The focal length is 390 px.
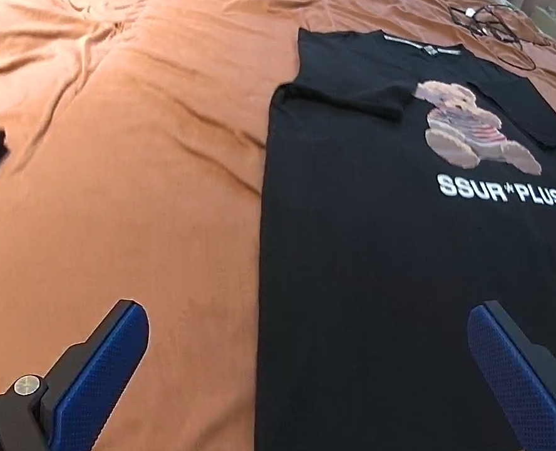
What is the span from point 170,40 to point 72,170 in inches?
12.37

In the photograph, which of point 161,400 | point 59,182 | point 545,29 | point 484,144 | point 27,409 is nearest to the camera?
point 27,409

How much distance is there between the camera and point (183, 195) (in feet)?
1.132

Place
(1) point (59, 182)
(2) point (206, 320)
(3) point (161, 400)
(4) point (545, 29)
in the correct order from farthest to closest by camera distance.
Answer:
(4) point (545, 29) > (1) point (59, 182) > (2) point (206, 320) > (3) point (161, 400)

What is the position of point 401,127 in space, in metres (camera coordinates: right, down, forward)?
(0.155, -0.122, 0.455)

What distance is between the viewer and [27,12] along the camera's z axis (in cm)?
47.3

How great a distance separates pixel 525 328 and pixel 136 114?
458mm

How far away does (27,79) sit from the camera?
0.438m

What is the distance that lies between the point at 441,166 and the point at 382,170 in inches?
3.24

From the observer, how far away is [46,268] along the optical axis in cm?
27.4

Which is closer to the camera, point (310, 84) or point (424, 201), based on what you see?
point (424, 201)

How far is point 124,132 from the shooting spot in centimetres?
39.0

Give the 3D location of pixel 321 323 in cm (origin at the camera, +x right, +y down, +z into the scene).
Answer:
(3.0, 7.0, 26.4)

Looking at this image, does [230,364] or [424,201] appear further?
[424,201]

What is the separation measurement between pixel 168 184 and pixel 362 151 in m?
0.207

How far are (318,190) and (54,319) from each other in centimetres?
25.2

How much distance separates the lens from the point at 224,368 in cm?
25.0

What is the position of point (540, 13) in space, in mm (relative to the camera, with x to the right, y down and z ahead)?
(1225, -971, 1275)

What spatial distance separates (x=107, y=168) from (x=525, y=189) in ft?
1.535

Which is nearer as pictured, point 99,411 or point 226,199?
point 99,411

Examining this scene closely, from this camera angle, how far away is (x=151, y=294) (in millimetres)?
279

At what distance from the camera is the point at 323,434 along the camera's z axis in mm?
216

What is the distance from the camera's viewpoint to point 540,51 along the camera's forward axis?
0.782 m
